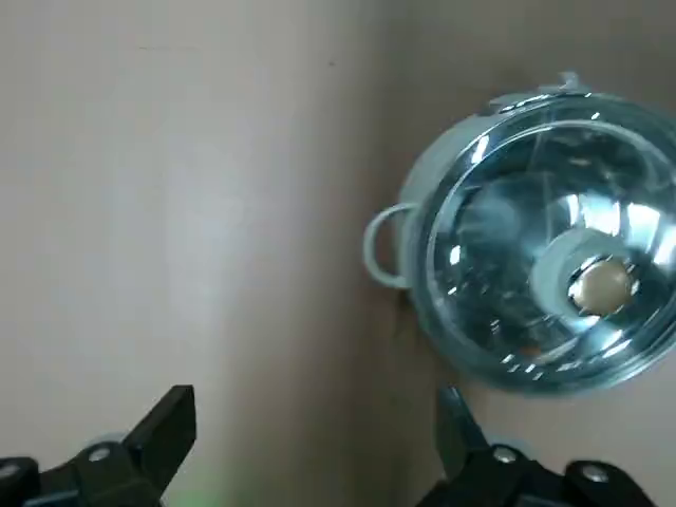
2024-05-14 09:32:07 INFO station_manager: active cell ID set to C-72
- Of the round knob at (601, 286) and point (219, 336), is the latter farther from the camera?
= Yes.
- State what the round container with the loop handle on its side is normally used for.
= It is normally used for cooking food, such as soups or stews.
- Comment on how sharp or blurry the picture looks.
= The picture looks somewhat soft and blurry, with little fine detail.
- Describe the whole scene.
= A pale, round pot with a clear glass lid sits on the right side of a plain, beige-toned surface. Two black gripper fingers reach in from the bottom edge, and the left part of the surface is mostly empty.
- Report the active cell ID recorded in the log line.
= The active cell ID is C-72.
